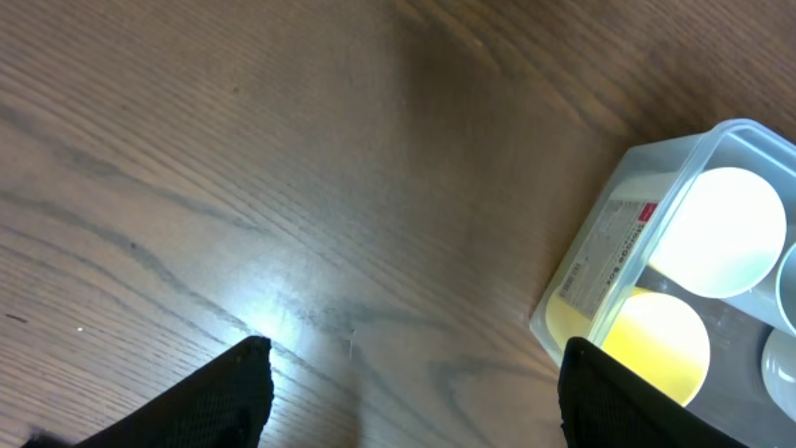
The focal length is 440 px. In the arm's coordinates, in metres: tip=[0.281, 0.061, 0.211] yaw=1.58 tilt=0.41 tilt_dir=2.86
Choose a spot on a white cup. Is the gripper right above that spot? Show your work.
White cup: pixel (791, 300)
Spot straight below the gripper: (369, 231)
Error right in the image ≈ 0.254 m
Error up in the image ≈ -0.032 m
Image right, in the arm's axes = (cos(yaw), sin(yaw)) = (cos(1.58), sin(1.58)) = (-0.009, 1.000)
Image up, in the arm's axes = (-sin(yaw), cos(yaw)) = (-1.000, -0.009)
Move = error right · image right + error up · image up = 0.254 · (-0.009, 1.000) + (-0.032) · (-1.000, -0.009) = (0.030, 0.254) m
Target = tip + move = (0.281, 0.061) + (0.030, 0.254) = (0.311, 0.315) m
Distance to move = √(0.030² + 0.254²) = 0.256 m
Lined up (within 0.02 m)? 0.256 ≥ 0.02, so no
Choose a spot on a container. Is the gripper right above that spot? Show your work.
Container: pixel (602, 266)
Spot straight below the gripper: (369, 231)
Error right in the image ≈ 0.141 m
Error up in the image ≈ -0.014 m
Image right, in the arm's axes = (cos(yaw), sin(yaw)) = (cos(1.58), sin(1.58)) = (-0.009, 1.000)
Image up, in the arm's axes = (-sin(yaw), cos(yaw)) = (-1.000, -0.009)
Move = error right · image right + error up · image up = 0.141 · (-0.009, 1.000) + (-0.014) · (-1.000, -0.009) = (0.013, 0.141) m
Target = tip + move = (0.281, 0.061) + (0.013, 0.141) = (0.294, 0.202) m
Distance to move = √(0.013² + 0.141²) = 0.142 m
Lined up (within 0.02 m)? 0.142 ≥ 0.02, so no
